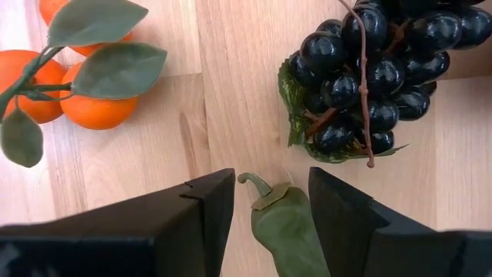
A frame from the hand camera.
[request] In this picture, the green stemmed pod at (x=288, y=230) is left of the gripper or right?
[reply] right
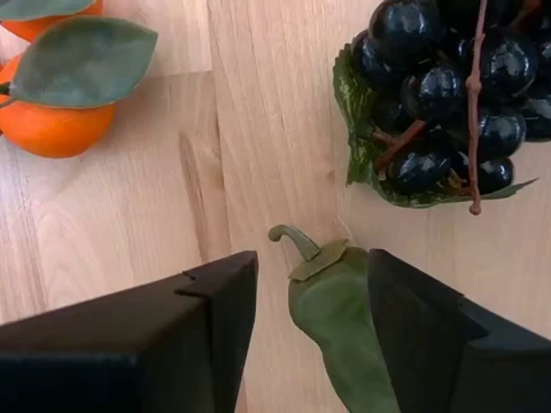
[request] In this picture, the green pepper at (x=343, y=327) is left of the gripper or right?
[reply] right
